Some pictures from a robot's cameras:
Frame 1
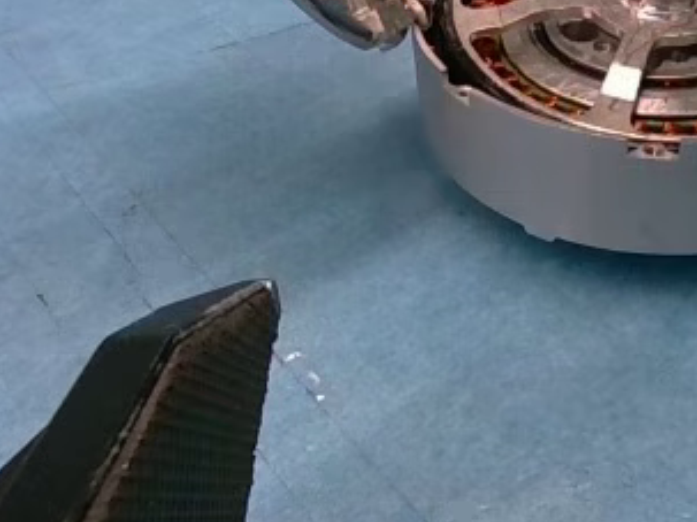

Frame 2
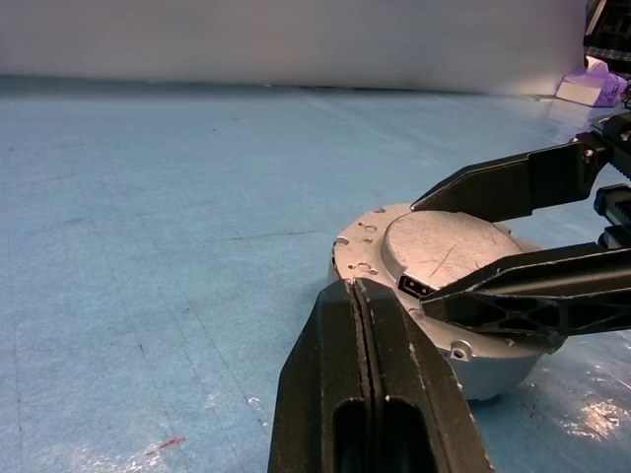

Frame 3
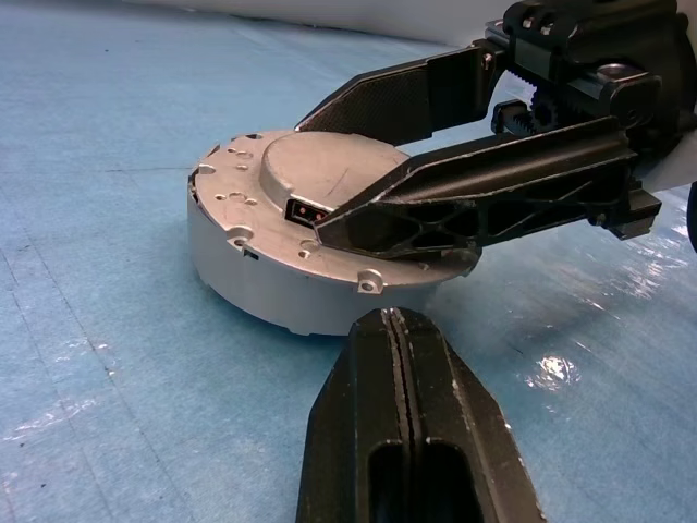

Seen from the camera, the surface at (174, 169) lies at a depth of 200mm.
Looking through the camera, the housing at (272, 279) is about 109mm away.
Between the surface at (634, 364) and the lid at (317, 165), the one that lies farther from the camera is the surface at (634, 364).
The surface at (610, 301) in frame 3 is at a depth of 193mm.
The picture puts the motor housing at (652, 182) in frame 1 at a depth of 139mm.
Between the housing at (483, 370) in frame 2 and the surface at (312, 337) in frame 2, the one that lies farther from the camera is the housing at (483, 370) in frame 2.
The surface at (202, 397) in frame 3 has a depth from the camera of 111mm.
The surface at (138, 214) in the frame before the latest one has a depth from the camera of 223mm.
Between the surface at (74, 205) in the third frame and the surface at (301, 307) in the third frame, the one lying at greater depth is the surface at (74, 205) in the third frame.
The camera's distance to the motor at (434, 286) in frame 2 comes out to 124mm.
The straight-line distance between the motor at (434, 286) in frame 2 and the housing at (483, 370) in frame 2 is 29mm.
